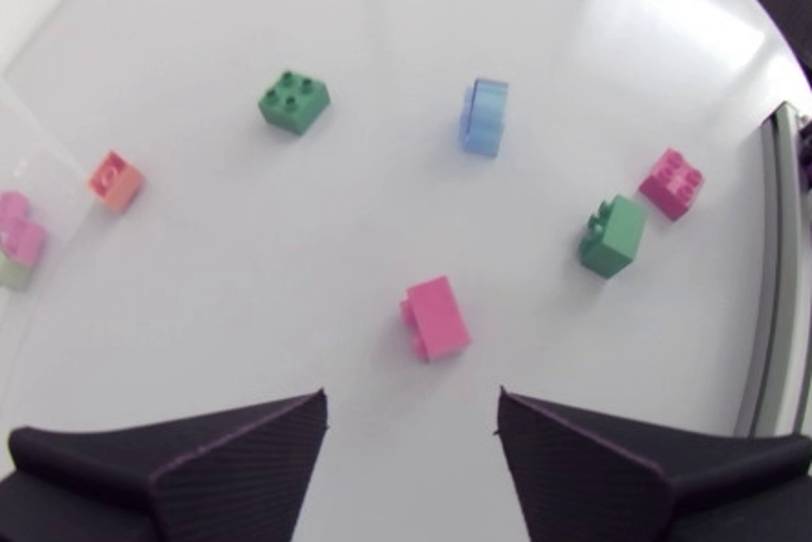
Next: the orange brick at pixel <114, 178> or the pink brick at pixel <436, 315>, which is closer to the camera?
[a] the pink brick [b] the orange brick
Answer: a
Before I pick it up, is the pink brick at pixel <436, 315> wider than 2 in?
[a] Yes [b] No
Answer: b
